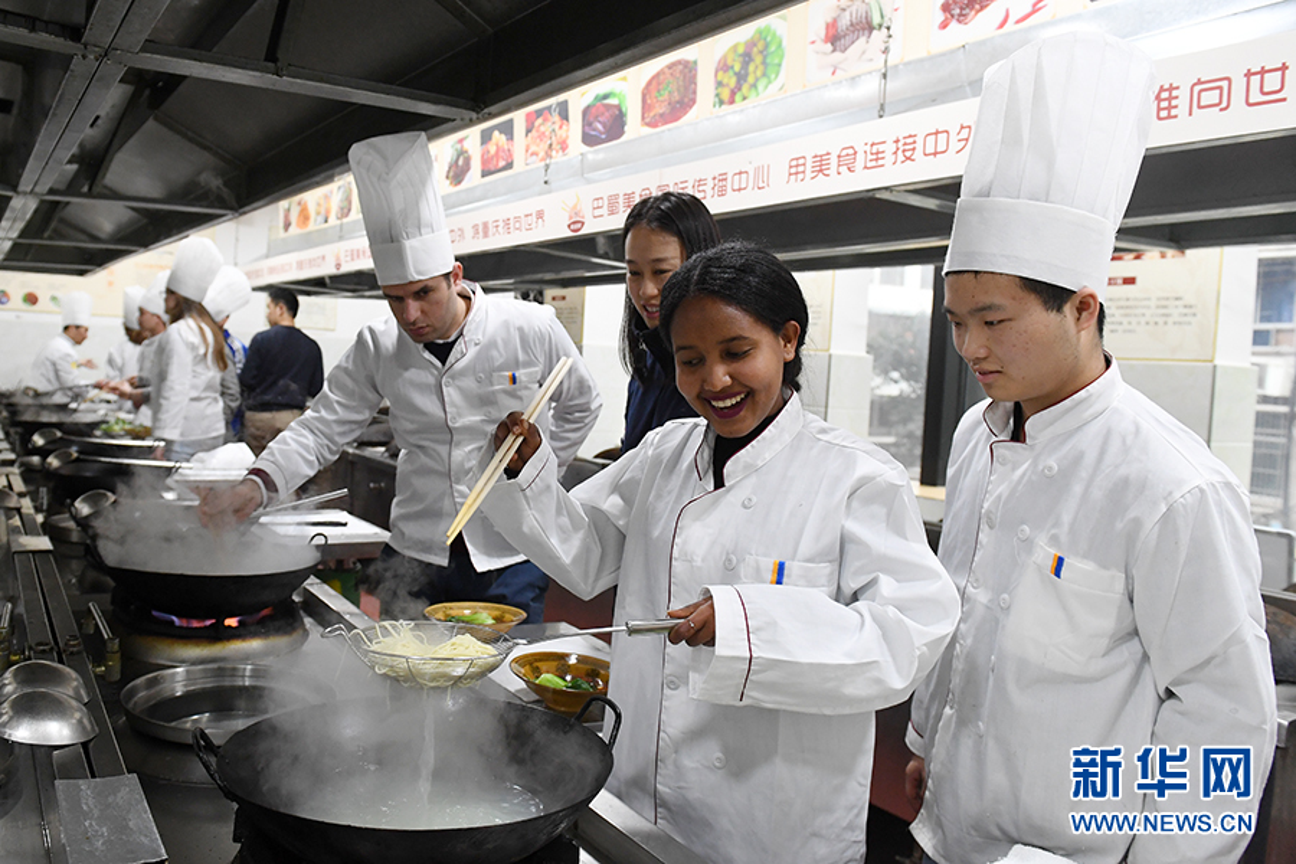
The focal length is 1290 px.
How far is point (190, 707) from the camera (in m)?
1.905
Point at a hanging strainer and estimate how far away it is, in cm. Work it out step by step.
Location: (422, 651)
Opposite edges: (324, 634), (507, 655)
Apparent span = √((507 - 324)² + (655 - 634)²) = 184 px
Physical span ≈ 24.5 cm
Depth = focal length × physical span / apparent span = 1290 × 24.5 / 184 = 171.8 cm
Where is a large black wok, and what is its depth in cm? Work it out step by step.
Location: (193, 560)
Opposite edges: (78, 523), (308, 578)
Apparent span = √((308 - 78)² + (578 - 523)²) = 236 px
Physical span ≈ 42.5 cm
Depth = focal length × physical span / apparent span = 1290 × 42.5 / 236 = 232.3 cm
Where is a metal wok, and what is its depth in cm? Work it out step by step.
Location: (208, 588)
Opposite edges: (87, 556), (297, 588)
Apparent span = √((297 - 87)² + (588 - 556)²) = 212 px
Physical span ≈ 34.6 cm
Depth = focal length × physical span / apparent span = 1290 × 34.6 / 212 = 210.5 cm
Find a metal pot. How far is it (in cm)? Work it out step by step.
Location: (216, 699)
Opposite edges: (123, 709), (331, 687)
Apparent span = √((331 - 123)² + (709 - 687)²) = 209 px
Physical span ≈ 31.3 cm
Depth = focal length × physical span / apparent span = 1290 × 31.3 / 209 = 193.2 cm
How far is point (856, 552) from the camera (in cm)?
169.9
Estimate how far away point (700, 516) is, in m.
1.815
